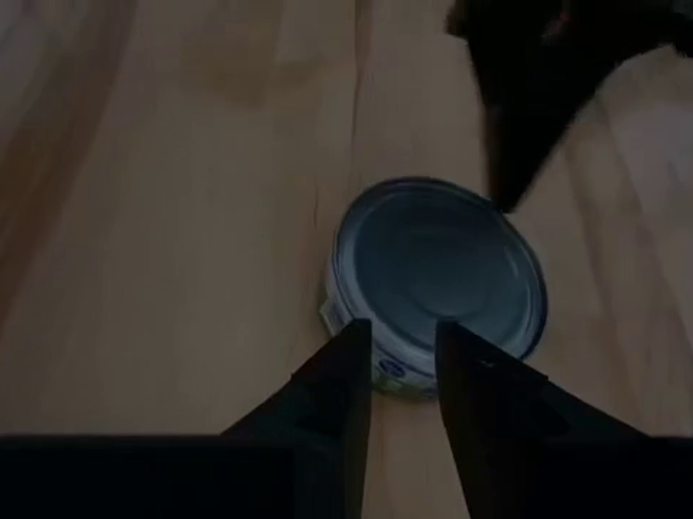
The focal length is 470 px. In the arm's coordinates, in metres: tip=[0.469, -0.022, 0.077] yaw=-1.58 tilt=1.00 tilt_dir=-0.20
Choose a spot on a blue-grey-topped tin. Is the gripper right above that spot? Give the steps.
Blue-grey-topped tin: at (432, 264)
Where the gripper would land: (338, 432)
Offset right in the image ≈ 0.026 m
Offset up in the image ≈ 0.054 m
Image right, in the arm's axes = (cos(yaw), sin(yaw)) = (cos(-1.58), sin(-1.58)) = (-0.009, -1.000)
Image up, in the arm's axes = (-sin(yaw), cos(yaw)) = (1.000, -0.009)
Move = offset right · image right + offset up · image up = 0.026 · (-0.009, -1.000) + 0.054 · (1.000, -0.009) = (0.054, -0.026) m
Goal = tip + move = (0.469, -0.022) + (0.054, -0.026) = (0.523, -0.048) m
Length of the move = √(0.054² + (-0.026)²) = 0.060 m
Lined up (within 0.02 m)? 0.060 ≥ 0.02, so no
